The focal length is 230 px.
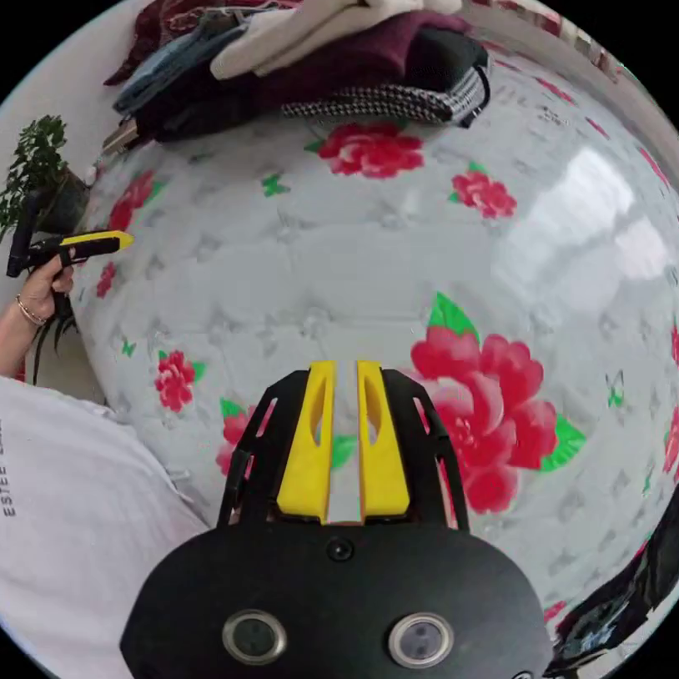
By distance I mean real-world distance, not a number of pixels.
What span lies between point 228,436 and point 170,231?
12.68 inches

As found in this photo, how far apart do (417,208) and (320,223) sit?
105 millimetres

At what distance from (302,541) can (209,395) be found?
247 mm

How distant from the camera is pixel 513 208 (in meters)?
0.206

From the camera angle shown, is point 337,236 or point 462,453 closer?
point 462,453

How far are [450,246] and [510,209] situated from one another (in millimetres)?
100

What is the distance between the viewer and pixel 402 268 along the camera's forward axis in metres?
0.220

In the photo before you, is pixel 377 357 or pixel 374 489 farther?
pixel 377 357

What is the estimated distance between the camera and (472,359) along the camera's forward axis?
19.6 centimetres

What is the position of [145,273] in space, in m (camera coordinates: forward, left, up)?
(0.295, 0.307, 0.117)

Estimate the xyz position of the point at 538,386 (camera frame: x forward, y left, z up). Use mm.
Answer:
(178, -194, -39)

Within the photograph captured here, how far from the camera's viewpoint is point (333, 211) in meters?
0.244

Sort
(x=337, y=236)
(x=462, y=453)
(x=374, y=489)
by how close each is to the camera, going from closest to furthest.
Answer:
(x=374, y=489), (x=462, y=453), (x=337, y=236)

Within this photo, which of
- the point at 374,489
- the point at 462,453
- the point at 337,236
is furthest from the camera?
the point at 337,236

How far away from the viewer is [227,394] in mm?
237

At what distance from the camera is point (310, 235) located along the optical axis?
0.802ft

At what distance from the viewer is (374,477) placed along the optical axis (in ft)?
0.204

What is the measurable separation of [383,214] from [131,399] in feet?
1.407

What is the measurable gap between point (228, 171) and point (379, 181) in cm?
23.3

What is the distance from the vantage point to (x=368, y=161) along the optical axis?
24.7 centimetres

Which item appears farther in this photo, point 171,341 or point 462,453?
point 171,341

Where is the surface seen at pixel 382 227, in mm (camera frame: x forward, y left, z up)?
(230, -44, 117)

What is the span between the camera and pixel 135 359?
0.905 feet
